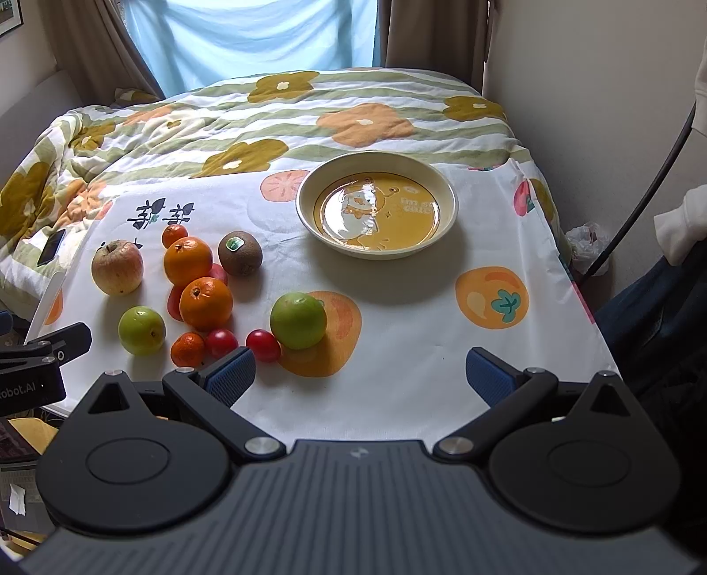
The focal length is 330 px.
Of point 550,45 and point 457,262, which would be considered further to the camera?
point 550,45

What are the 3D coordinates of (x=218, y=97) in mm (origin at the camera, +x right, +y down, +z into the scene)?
(-573, -719, 1137)

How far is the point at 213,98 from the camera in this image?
113.3 cm

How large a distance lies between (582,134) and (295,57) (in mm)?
1367

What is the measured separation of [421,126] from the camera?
93.4cm

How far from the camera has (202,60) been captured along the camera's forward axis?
52.31 inches

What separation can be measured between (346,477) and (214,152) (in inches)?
40.69

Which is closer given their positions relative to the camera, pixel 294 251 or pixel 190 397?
pixel 190 397

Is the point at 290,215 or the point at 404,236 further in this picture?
the point at 290,215

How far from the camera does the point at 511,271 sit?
368mm

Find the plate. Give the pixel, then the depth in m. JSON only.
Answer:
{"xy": [376, 207], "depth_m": 0.427}

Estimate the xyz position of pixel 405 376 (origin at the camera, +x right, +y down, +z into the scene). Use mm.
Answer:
(45, 98, 296)

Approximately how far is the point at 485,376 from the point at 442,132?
0.941 m

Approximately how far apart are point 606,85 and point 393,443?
1.013 m

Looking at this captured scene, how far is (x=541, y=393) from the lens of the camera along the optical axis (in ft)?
0.240

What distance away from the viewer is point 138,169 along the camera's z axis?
0.880 m

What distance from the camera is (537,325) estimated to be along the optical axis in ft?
1.021

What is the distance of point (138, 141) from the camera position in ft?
3.165
